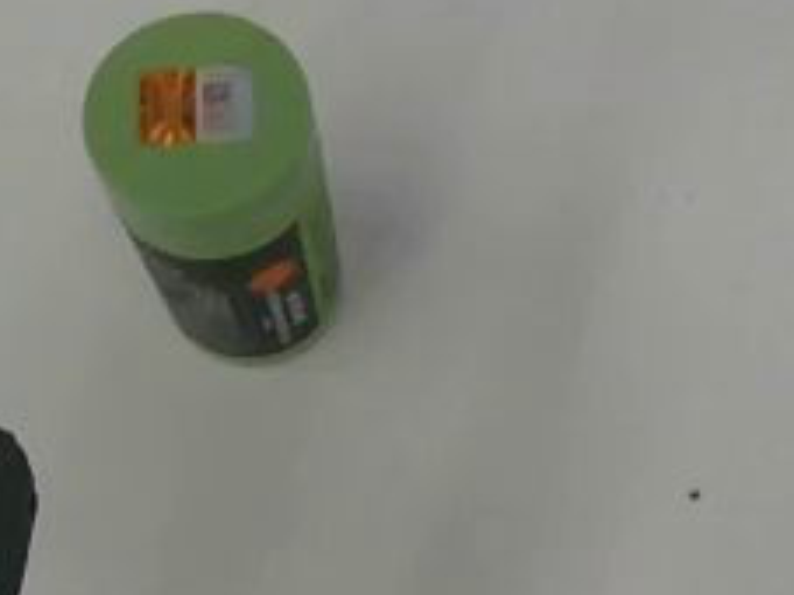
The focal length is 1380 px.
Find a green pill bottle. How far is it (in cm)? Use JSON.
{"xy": [201, 103], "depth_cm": 29.6}
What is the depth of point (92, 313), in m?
0.39
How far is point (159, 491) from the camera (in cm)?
37.0
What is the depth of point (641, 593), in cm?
36.5
